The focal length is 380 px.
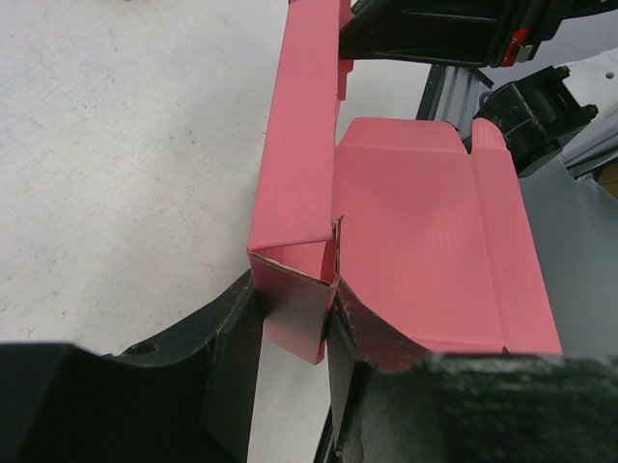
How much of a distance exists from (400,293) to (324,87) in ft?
0.344

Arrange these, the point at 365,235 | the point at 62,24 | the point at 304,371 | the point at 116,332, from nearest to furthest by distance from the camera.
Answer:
the point at 365,235 < the point at 116,332 < the point at 304,371 < the point at 62,24

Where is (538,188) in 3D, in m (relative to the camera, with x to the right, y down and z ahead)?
(0.358, -0.073, 0.583)

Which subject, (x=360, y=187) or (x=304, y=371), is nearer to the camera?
(x=360, y=187)

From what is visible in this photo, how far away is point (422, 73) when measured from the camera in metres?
0.565

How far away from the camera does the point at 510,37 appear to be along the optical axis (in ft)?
0.595

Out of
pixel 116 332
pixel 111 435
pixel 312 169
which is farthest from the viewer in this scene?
pixel 116 332

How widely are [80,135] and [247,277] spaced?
0.718 ft

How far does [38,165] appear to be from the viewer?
24.9cm

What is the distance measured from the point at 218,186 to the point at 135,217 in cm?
7.1

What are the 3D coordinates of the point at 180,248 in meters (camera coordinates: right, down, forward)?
(-0.091, 0.009, 0.271)

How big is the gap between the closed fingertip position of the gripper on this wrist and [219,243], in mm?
152

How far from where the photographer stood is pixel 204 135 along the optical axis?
1.066ft

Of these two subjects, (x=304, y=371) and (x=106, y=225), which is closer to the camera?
(x=106, y=225)

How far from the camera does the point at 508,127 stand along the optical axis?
36.1cm

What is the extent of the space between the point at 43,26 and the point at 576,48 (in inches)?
27.98

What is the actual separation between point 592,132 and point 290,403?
0.673m

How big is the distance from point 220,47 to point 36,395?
1.349 ft

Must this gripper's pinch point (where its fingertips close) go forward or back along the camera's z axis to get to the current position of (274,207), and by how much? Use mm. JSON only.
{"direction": "back", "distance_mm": 47}

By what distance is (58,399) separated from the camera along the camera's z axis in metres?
0.033

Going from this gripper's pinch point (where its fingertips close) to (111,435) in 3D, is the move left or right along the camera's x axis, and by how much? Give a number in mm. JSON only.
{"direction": "left", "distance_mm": 16}

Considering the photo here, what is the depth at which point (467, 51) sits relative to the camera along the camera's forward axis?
191 mm

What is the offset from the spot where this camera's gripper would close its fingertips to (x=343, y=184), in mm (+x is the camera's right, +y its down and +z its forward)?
(26, -47, 70)

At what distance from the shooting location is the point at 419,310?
179mm

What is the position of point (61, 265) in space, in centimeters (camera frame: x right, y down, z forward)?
(-15.1, 1.8, 23.0)

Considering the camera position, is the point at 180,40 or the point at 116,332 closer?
the point at 116,332

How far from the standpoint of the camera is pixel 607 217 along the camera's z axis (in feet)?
2.184
